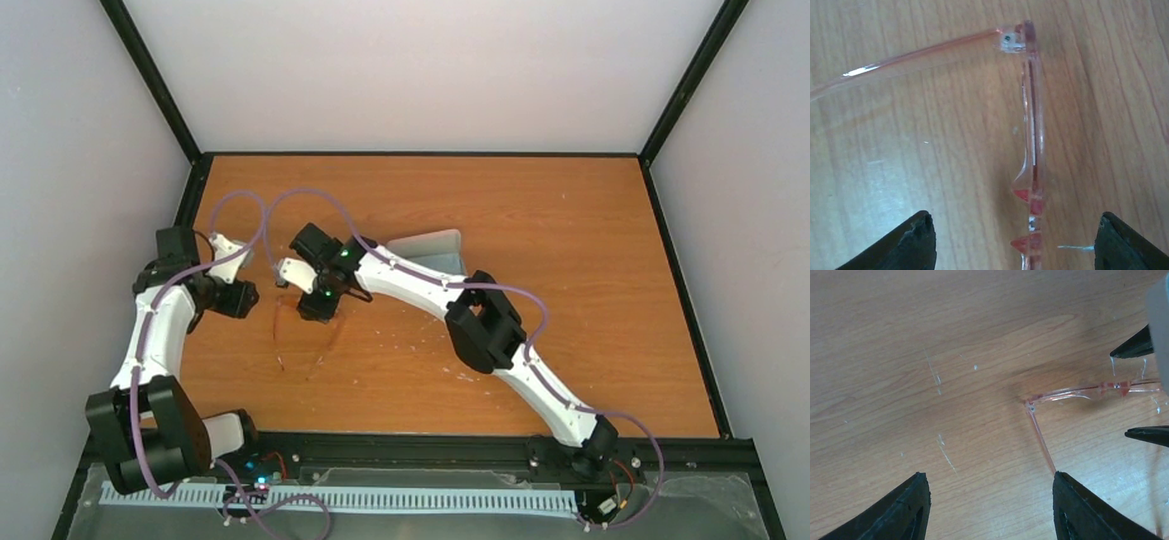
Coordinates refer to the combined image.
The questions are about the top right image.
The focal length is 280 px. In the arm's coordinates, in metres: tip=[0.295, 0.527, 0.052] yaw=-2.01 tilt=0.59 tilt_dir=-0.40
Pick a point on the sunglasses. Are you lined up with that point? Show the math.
Sunglasses: pixel (1029, 135)
Going straight down, the gripper lands at: (1017, 203)
Gap right in the image ≈ 0.006 m
Gap up in the image ≈ 0.033 m
Image right, in the arm's axes = (cos(yaw), sin(yaw)) = (cos(-2.01), sin(-2.01)) = (-0.425, -0.905)
Image up, in the arm's axes = (-sin(yaw), cos(yaw)) = (0.905, -0.425)
Move = gap right * image right + gap up * image up = 0.006 * (-0.425, -0.905) + 0.033 * (0.905, -0.425) = (0.027, -0.019) m
Target = tip + move = (0.295, 0.527) + (0.027, -0.019) = (0.322, 0.508) m
Length of the move = sqrt(0.027^2 + (-0.019)^2) = 0.033 m
Lined up (within 0.02 m)? 0.033 >= 0.02, so no
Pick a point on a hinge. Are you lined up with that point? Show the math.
Hinge: pixel (1011, 36)
Going straight down, the gripper lands at: (1017, 203)
Gap right in the image ≈ -0.003 m
Gap up in the image ≈ 0.081 m
Image right, in the arm's axes = (cos(yaw), sin(yaw)) = (cos(-2.01), sin(-2.01)) = (-0.425, -0.905)
Image up, in the arm's axes = (-sin(yaw), cos(yaw)) = (0.905, -0.425)
Move = gap right * image right + gap up * image up = -0.003 * (-0.425, -0.905) + 0.081 * (0.905, -0.425) = (0.075, -0.032) m
Target = tip + move = (0.295, 0.527) + (0.075, -0.032) = (0.370, 0.495) m
Length of the move = sqrt(0.075^2 + (-0.032)^2) = 0.082 m
Lined up (within 0.02 m)? 0.082 >= 0.02, so no
